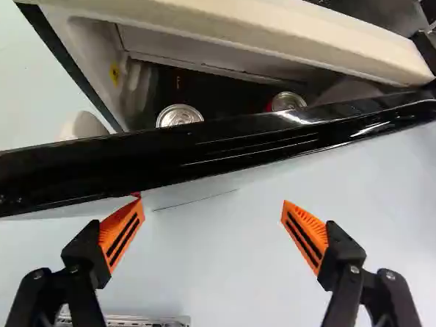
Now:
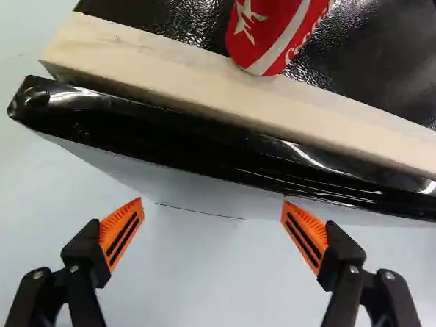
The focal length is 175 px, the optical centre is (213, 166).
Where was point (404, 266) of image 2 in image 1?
[398, 219]
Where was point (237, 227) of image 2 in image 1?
[232, 198]
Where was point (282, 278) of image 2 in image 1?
[279, 240]
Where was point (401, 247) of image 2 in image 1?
[393, 201]
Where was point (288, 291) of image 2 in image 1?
[286, 251]
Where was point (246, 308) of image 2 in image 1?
[248, 271]
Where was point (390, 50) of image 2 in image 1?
out of view
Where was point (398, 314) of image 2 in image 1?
on the gripper
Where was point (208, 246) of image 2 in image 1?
[206, 218]
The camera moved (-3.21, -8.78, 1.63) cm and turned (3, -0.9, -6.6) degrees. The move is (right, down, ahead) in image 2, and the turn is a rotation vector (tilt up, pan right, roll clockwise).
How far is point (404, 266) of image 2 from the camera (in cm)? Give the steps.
In image 1: (398, 219)
Lens distortion: too large to triangulate
Depth: about 104.0 cm
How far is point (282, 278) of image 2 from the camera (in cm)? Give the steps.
In image 1: (279, 240)
Lens distortion: small
Without the rotation = (279, 240) rotated by (-3, 0.9, 6.6) degrees = (274, 259)
Shift in y = 259 - 278 = -19 px
Pixels from centre = 259 - 166 = 93 px
Depth = (focal length * move down - pixels from centre * move ahead) / shift = (175 * (-8.78) - 93 * 1.63) / (-19) = (-1536.5 - 151.59) / (-19) = -1688.09 / (-19) = 88.8 cm
